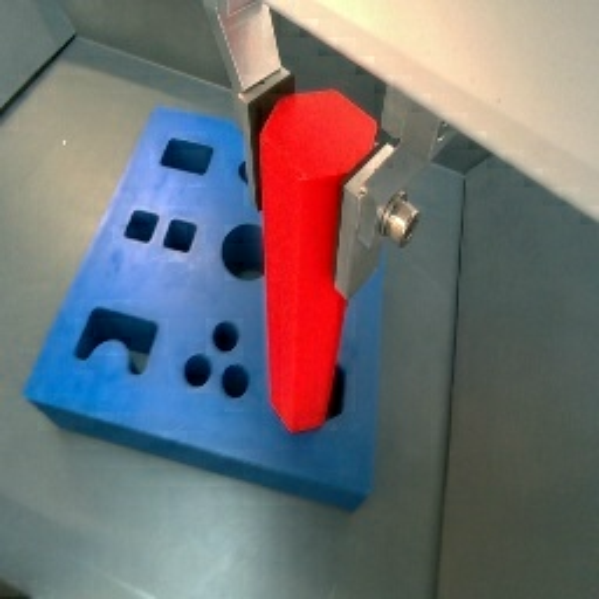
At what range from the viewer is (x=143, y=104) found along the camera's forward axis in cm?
43.0

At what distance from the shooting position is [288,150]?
0.121 meters

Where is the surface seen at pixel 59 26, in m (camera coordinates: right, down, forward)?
(-0.295, -0.259, 0.458)

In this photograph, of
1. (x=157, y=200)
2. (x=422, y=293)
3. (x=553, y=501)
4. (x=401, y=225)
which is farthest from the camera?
(x=422, y=293)

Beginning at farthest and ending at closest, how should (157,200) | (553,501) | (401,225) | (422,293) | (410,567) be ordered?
1. (422,293)
2. (157,200)
3. (410,567)
4. (553,501)
5. (401,225)

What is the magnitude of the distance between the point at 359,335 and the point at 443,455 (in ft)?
0.334

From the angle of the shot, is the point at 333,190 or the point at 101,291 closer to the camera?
the point at 333,190

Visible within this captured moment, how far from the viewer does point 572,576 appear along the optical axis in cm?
19.7

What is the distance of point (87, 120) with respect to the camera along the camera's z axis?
1.356ft

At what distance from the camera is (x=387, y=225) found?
0.109 m

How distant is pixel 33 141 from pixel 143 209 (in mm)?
198

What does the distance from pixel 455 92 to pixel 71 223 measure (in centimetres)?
37.8

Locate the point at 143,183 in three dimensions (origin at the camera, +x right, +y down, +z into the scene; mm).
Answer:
(-128, -75, 313)

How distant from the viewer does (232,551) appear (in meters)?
0.250

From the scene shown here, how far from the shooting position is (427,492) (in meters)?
0.273

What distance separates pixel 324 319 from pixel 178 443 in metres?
0.125

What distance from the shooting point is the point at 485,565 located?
0.744 ft

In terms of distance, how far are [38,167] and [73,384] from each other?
0.781 feet

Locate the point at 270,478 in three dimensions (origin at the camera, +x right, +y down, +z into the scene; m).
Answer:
(-0.015, 0.090, 0.243)

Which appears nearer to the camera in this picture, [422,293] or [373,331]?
[373,331]

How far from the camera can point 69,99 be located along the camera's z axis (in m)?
0.425

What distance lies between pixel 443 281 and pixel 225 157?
0.223 meters

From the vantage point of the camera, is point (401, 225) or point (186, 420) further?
point (186, 420)
